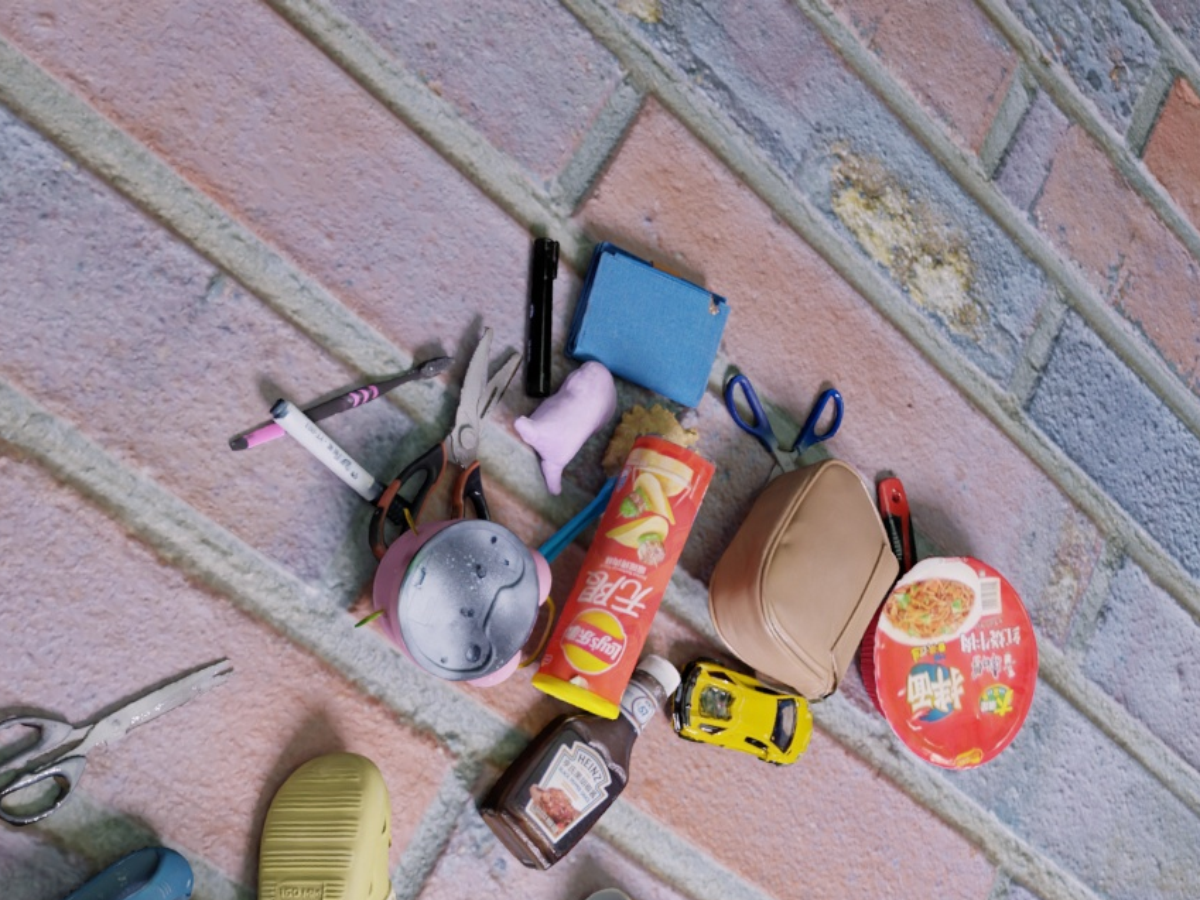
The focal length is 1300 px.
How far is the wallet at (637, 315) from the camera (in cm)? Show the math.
Edge pixels: (579, 295), (717, 354)
True size parallel to the image plane: about 12.7 cm
Size in the image = sqrt((717 - 579)^2 + (354 - 295)^2) = 150 px
Depth = focal length * true size / size in the image = 1300 * 12.7 / 150 = 110.1 cm
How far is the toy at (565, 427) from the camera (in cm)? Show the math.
Edge pixels: (526, 444), (611, 373)
True size parallel to the image plane: about 8.9 cm
Size in the image = sqrt((611 - 526)^2 + (444 - 373)^2) = 111 px
Depth = focal length * true size / size in the image = 1300 * 8.9 / 111 = 104.2 cm
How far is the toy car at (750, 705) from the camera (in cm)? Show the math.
Edge pixels: (676, 691), (810, 741)
True size parallel to the image plane: about 12.2 cm
Size in the image = sqrt((810 - 676)^2 + (741 - 691)^2) = 143 px
Depth = focal length * true size / size in the image = 1300 * 12.2 / 143 = 110.9 cm
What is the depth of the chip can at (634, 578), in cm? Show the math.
Edge pixels: (679, 444), (571, 704)
True size parallel to the image plane: about 21.8 cm
Size in the image = sqrt((679 - 571)^2 + (704 - 444)^2) = 282 px
Depth = focal length * true size / size in the image = 1300 * 21.8 / 282 = 100.5 cm
